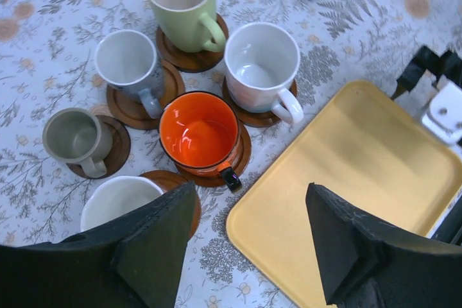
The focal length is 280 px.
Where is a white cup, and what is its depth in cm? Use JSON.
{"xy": [262, 48], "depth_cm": 36.7}
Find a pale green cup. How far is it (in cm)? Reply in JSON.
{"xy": [184, 16], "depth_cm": 31.6}
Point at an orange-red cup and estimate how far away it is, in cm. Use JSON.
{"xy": [199, 128], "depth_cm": 37.9}
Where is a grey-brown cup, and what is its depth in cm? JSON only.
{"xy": [76, 135], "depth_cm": 36.2}
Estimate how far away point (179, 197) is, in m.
0.12
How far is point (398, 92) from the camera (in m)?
0.37
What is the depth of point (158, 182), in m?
0.36
